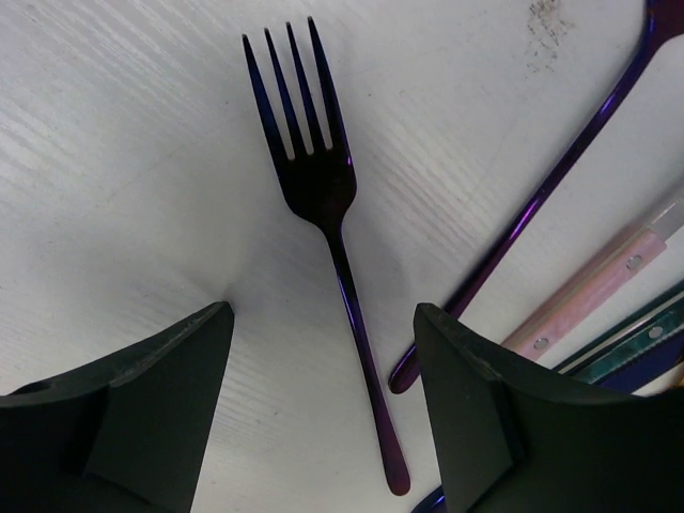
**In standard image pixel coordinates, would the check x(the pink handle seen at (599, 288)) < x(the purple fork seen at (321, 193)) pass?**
No

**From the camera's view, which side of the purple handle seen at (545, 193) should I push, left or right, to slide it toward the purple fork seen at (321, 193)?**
Right

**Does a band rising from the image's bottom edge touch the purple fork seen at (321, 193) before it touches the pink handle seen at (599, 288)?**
No

